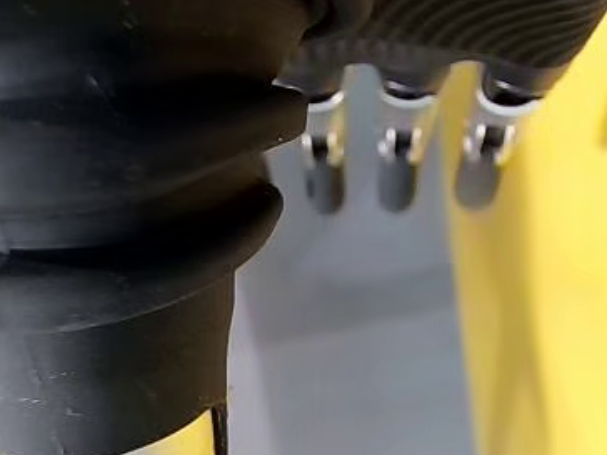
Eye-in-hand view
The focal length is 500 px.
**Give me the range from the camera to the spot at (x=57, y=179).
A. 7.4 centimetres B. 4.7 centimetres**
B

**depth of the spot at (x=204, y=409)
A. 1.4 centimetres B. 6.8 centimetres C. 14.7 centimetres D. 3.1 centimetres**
B

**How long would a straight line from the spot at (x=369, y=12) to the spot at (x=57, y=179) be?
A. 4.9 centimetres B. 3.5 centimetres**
A

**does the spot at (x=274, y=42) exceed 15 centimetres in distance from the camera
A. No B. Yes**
A

